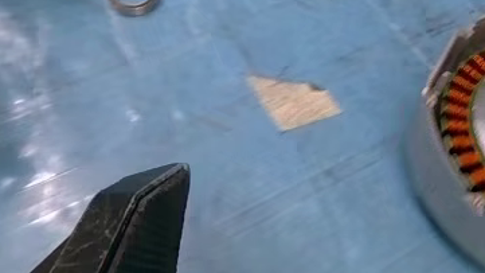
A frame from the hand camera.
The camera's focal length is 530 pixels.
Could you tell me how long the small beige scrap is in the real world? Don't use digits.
three centimetres
